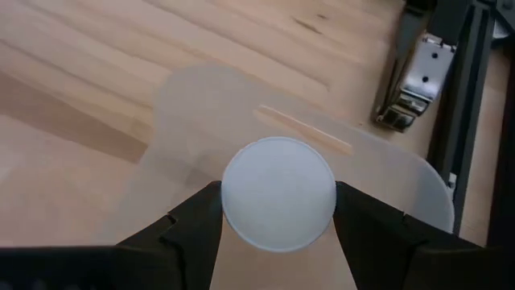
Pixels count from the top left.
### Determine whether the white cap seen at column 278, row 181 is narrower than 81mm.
yes

